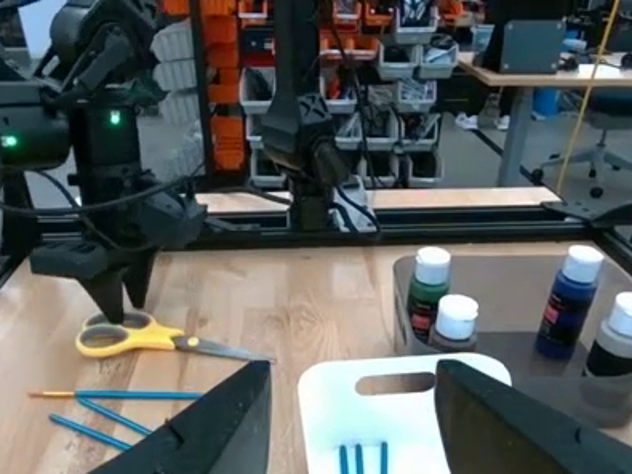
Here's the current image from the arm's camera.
the bottle at 575,287 longest visible dimension = 0.105 meters
